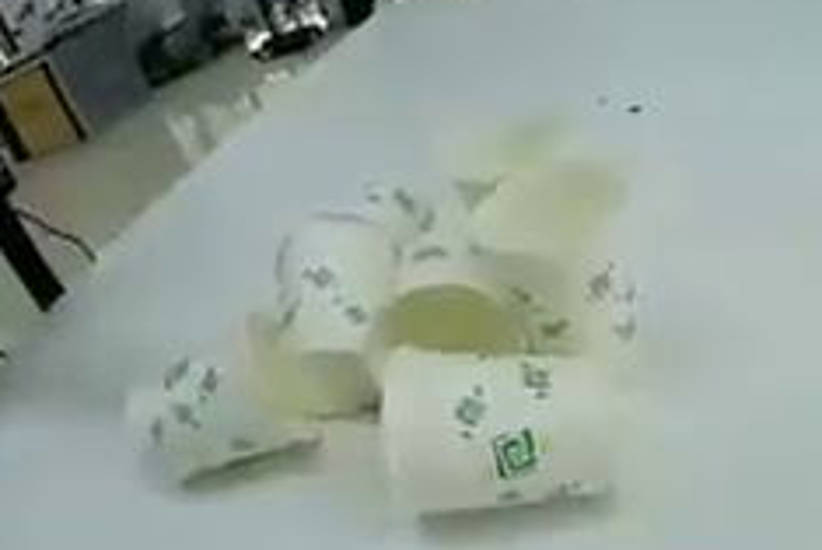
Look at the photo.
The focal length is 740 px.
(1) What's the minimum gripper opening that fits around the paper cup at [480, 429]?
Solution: ~5.6 cm
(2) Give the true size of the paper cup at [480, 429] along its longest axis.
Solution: ~8.7 cm
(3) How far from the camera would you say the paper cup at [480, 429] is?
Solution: ~26.3 cm
